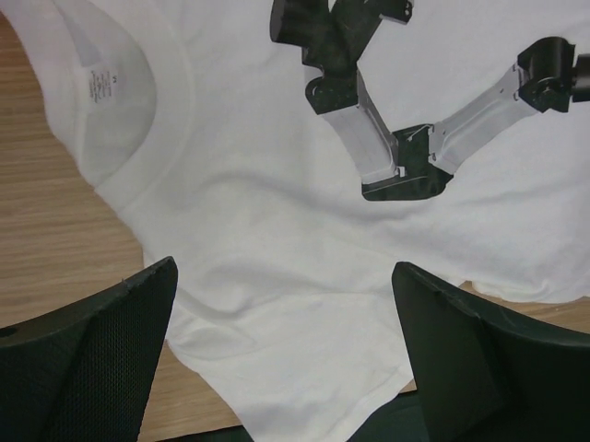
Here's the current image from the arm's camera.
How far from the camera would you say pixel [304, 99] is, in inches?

11 inches

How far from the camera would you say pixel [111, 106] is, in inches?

10 inches

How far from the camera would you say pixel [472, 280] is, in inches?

13 inches

